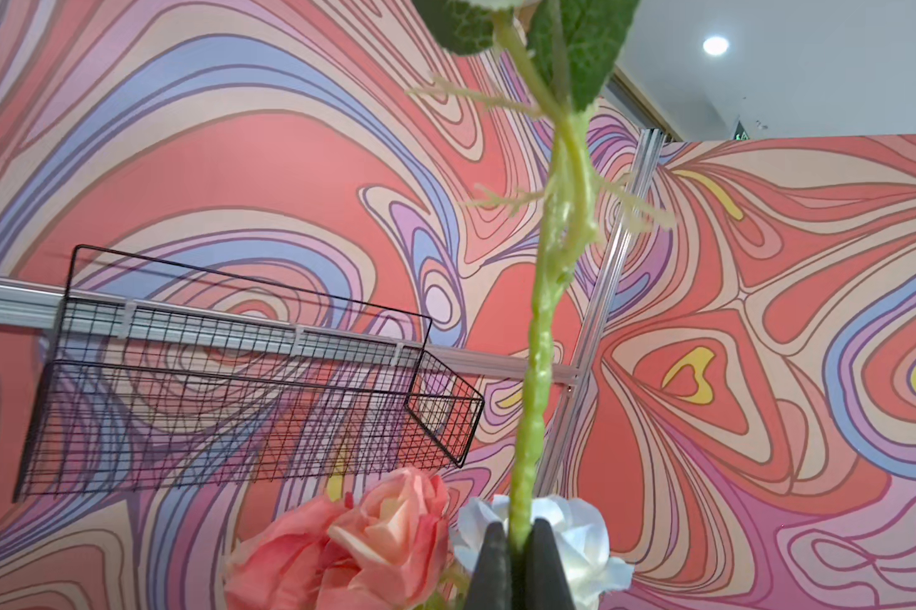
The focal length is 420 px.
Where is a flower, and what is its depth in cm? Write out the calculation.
Location: (393, 532)
Opposite edges: (336, 519), (427, 598)
Size in pixels = sqrt((427 - 336)**2 + (598 - 519)**2) = 121 px
Actual size ~ 6.0 cm
Distance = focal length * actual size / size in pixels = 420 * 6.0 / 121 = 20.8 cm
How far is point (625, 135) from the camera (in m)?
0.855
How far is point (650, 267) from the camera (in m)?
0.841
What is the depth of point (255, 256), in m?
0.480
